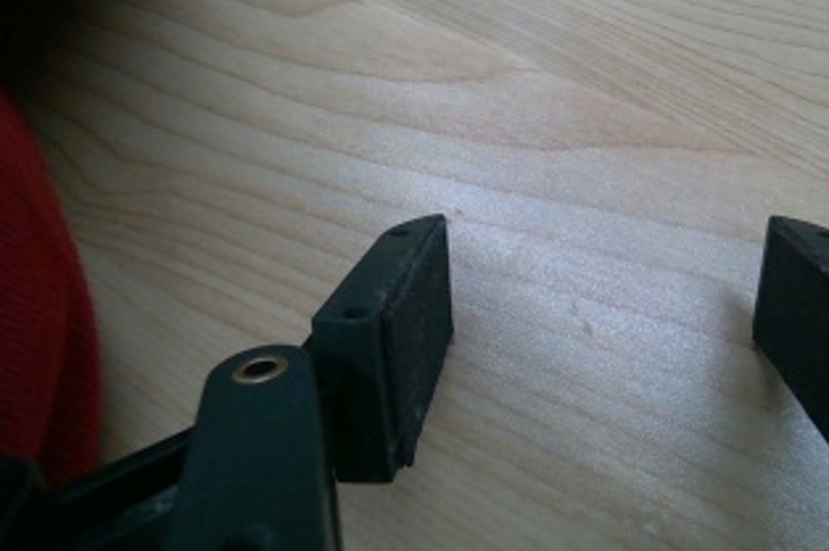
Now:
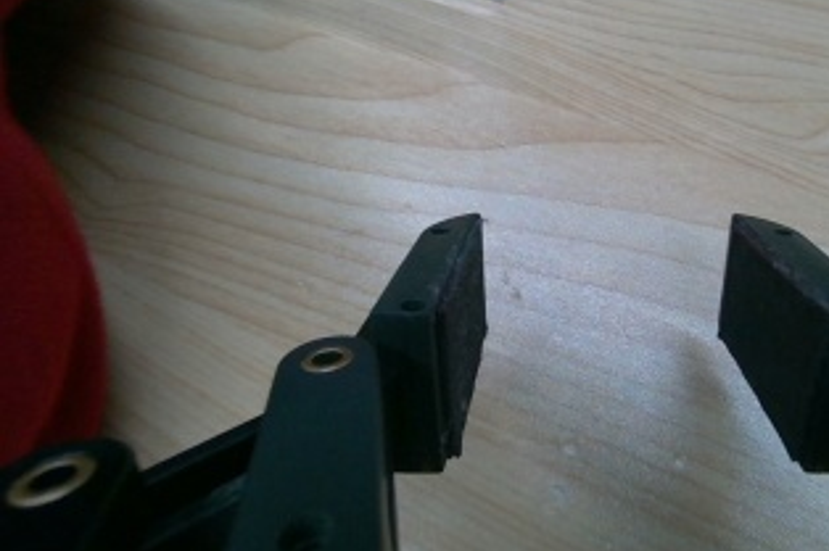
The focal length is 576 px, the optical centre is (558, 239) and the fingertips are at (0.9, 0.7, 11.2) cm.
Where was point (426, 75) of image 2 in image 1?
[478, 56]
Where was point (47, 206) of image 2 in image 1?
[30, 208]
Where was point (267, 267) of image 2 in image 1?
[292, 277]
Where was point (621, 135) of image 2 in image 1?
[706, 143]
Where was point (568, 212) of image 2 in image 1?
[646, 231]
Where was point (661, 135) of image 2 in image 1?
[751, 145]
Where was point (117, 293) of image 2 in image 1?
[116, 300]
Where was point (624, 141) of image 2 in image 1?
[709, 149]
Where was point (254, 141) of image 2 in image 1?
[279, 123]
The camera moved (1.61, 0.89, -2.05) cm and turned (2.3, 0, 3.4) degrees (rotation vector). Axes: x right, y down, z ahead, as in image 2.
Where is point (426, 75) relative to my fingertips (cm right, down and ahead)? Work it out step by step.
Match in image 1: (478, 56)
Lens distortion: small
Corrected for the turn = (478, 56) rotated by (-2.3, 0, -3.4) degrees = (469, 86)
Parallax in x = 469 - 426 = 43 px
Pixels from centre = 469 - 558 = -89 px
Depth = (focal length * move right - pixels from centre * move ahead) / parallax = (576 * 1.61 - (-89) * (-2.05)) / 43 = (927.36 - 182.45) / 43 = 744.91 / 43 = 17.3 cm
Right of the camera = (x - centre x) * depth / focal length = (426 - 558) * 17.3 / 576 = -4.0 cm
Down from the camera = (y - centre y) * depth / focal length = (75 - 239) * 17.3 / 576 = -4.9 cm
Offset = (right, down, depth) - fingertips = (-4.0, -4.9, 17.3) - (0.9, 0.7, 11.2) = (-4.9, -5.6, 6.1) cm
Is that point where the fingertips would close? no
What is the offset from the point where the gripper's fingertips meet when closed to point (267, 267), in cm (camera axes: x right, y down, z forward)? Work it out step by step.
Match in image 1: (292, 277)
Lens distortion: small
Corrected for the turn = (292, 277) rotated by (-2.3, 0, -3.4) degrees = (294, 316)
Parallax in y = 316 - 267 = 49 px
Pixels from centre = 316 - 239 = 77 px
Depth = (focal length * move down - pixels from centre * move ahead) / parallax = (576 * 0.89 - 77 * (-2.05)) / 49 = (512.64 - (-157.85)) / 49 = 670.49 / 49 = 13.7 cm
Right of the camera = (x - centre x) * depth / focal length = (267 - 558) * 13.7 / 576 = -6.9 cm
Down from the camera = (y - centre y) * depth / focal length = (267 - 239) * 13.7 / 576 = 0.7 cm
Offset = (right, down, depth) - fingertips = (-6.9, 0.7, 13.7) - (0.9, 0.7, 11.2) = (-7.8, 0.0, 2.5) cm
Is that point where the fingertips would close? no
